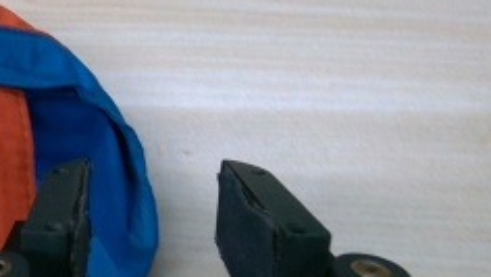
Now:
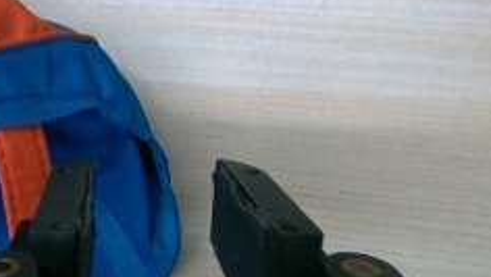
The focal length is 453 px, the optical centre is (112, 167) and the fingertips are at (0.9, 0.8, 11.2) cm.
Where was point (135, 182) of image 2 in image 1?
[113, 180]
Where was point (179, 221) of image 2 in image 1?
[158, 227]
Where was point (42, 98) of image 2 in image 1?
[27, 74]
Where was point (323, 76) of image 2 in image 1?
[282, 96]
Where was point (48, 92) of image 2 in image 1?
[33, 71]
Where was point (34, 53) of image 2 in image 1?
[21, 38]
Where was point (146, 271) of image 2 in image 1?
out of view
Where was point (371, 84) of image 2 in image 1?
[325, 101]
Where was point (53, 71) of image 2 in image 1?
[37, 57]
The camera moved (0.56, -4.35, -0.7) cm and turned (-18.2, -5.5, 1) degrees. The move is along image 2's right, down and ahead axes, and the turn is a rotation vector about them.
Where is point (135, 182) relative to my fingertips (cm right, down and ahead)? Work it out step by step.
Match in image 1: (113, 180)
Lens distortion: small
With the camera's turn undone = (113, 180) rotated by (18.2, 5.5, -1) degrees = (157, 31)
Shift in y = 31 - 182 = -151 px
Pixels from centre = 31 - 167 = -136 px
Depth = (focal length · move down - pixels from centre · move ahead) / shift = (453 · (-4.35) - (-136) · (-0.7)) / (-151) = (-1970.55 - 95.2) / (-151) = -2065.75 / (-151) = 13.7 cm
Right of the camera = (x - centre x) · depth / focal length = (135 - 112) · 13.7 / 453 = 0.7 cm
Down from the camera = (y - centre y) · depth / focal length = (182 - 167) · 13.7 / 453 = 0.5 cm
From the fingertips = (right, down, depth) - fingertips = (0.7, 0.5, 13.7) - (0.9, 0.8, 11.2) = (-0.2, -0.3, 2.5) cm
Between the fingers? no
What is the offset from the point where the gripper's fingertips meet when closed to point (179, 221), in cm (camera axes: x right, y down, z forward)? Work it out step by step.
Match in image 1: (158, 227)
Lens distortion: small
With the camera's turn undone = (158, 227) rotated by (18.2, 5.5, -1) degrees = (203, 80)
Shift in y = 80 - 221 = -141 px
Pixels from centre = 80 - 167 = -87 px
Depth = (focal length · move down - pixels from centre · move ahead) / shift = (453 · (-4.35) - (-87) · (-0.7)) / (-141) = (-1970.55 - 60.9) / (-141) = -2031.45 / (-141) = 14.4 cm
Right of the camera = (x - centre x) · depth / focal length = (179 - 112) · 14.4 / 453 = 2.1 cm
Down from the camera = (y - centre y) · depth / focal length = (221 - 167) · 14.4 / 453 = 1.7 cm
From the fingertips = (right, down, depth) - fingertips = (2.1, 1.7, 14.4) - (0.9, 0.8, 11.2) = (1.2, 0.9, 3.2) cm
Between the fingers? no
